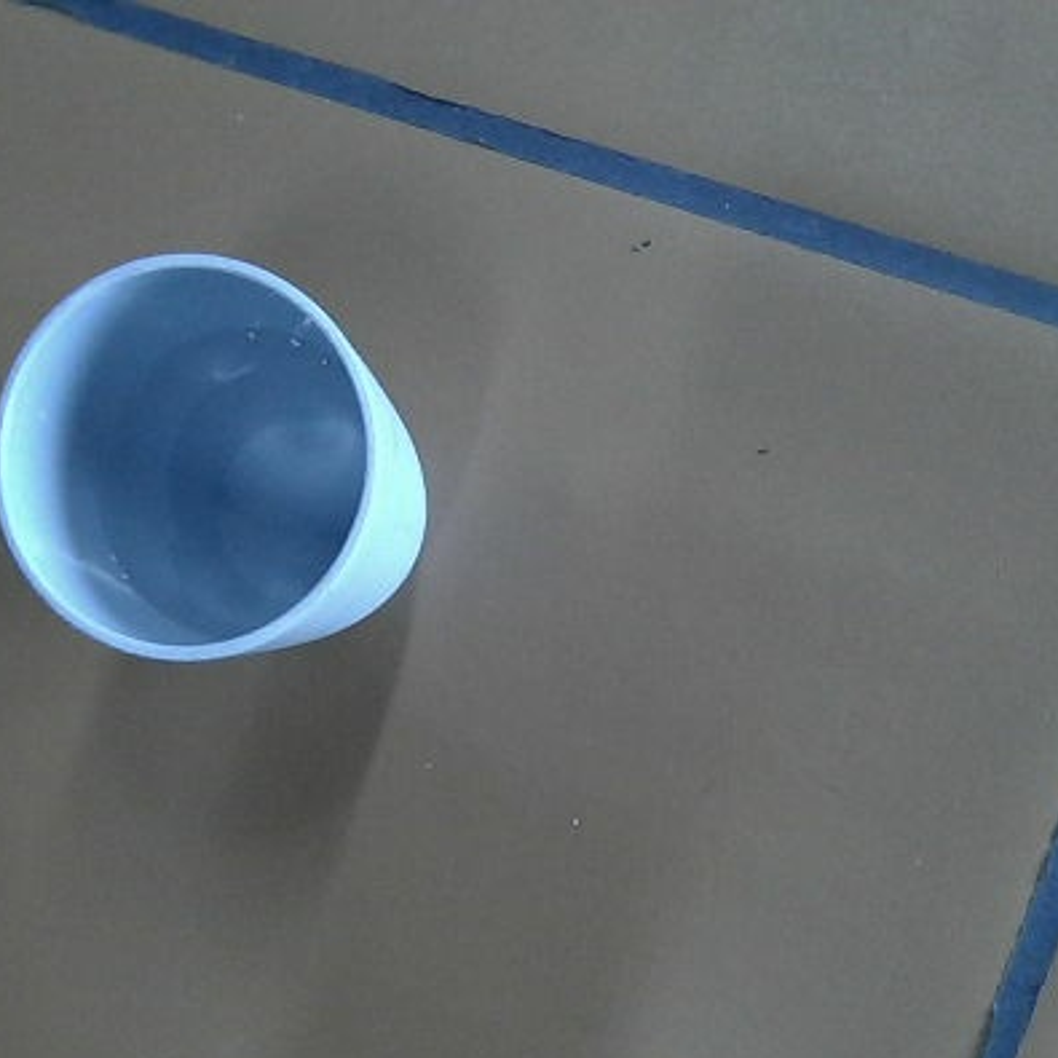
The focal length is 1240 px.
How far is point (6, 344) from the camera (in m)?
0.355
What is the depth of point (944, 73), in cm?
32.6
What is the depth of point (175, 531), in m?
0.315
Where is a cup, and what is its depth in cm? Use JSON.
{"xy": [210, 488], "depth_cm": 32.5}
